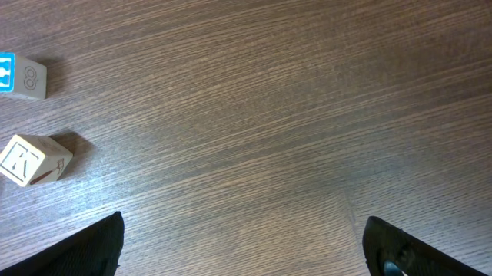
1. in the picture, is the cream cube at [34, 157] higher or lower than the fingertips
higher
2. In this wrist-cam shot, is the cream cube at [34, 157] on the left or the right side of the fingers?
left
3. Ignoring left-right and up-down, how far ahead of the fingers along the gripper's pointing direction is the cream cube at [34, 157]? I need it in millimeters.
89 mm
